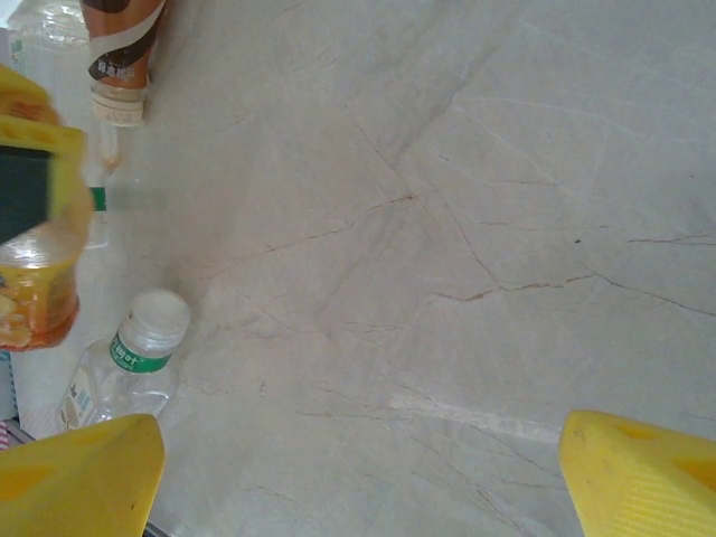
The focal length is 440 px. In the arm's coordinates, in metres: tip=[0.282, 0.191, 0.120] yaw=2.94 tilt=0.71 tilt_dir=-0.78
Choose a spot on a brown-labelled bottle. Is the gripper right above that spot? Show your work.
Brown-labelled bottle: at (121, 45)
Going straight down, the gripper lands at: (512, 333)
Error right in the picture: about -0.234 m
Error up in the picture: about 0.161 m
Picture right, in the arm's axes = (cos(yaw), sin(yaw)) = (cos(2.94), sin(2.94)) = (-0.980, 0.200)
Picture up, in the arm's axes = (-sin(yaw), cos(yaw)) = (-0.200, -0.980)
Move = error right * picture right + error up * picture up = -0.234 * (-0.980, 0.200) + 0.161 * (-0.200, -0.980) = (0.197, -0.205) m
New position = tip + move = (0.282, 0.191) + (0.197, -0.205) = (0.479, -0.014) m
Distance to move = sqrt(0.197^2 + (-0.205)^2) = 0.284 m
Lined up (within 0.02 m)? 0.284 >= 0.02, so no
